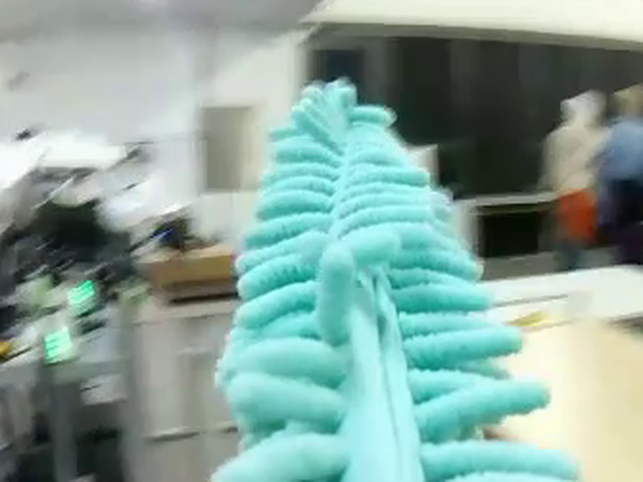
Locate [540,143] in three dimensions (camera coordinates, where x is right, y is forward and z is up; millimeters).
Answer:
(2276, 6923, 1029)

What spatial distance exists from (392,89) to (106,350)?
5.090m

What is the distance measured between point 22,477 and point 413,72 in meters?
5.473

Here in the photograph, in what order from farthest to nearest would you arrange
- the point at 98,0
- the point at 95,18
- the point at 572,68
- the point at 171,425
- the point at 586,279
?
the point at 572,68 > the point at 95,18 > the point at 98,0 > the point at 171,425 > the point at 586,279

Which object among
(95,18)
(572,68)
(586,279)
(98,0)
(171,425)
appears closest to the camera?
(586,279)

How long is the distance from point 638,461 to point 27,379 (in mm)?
2063

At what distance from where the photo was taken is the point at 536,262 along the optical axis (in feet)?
22.306

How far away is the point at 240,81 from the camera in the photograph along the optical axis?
6407mm

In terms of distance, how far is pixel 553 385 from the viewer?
463 mm

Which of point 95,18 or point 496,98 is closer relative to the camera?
point 95,18

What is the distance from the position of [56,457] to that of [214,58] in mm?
4704

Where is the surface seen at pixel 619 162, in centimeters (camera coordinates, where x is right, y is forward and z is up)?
(194.3, 422.5, 52.3)

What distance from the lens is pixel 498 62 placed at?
22.017 ft

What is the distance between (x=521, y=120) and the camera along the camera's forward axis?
6.851 metres

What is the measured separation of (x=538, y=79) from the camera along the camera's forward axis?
22.060 ft

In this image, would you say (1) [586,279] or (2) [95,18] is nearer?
(1) [586,279]

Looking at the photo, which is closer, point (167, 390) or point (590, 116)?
point (167, 390)

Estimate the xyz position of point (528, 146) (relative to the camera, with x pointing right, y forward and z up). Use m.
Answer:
(2.152, 6.937, 0.986)

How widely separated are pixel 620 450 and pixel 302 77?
652.4cm

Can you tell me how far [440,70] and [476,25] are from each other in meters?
0.611

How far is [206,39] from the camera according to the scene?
20.411 ft

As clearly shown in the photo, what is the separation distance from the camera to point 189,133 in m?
6.276

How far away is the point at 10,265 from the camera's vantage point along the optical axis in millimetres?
699
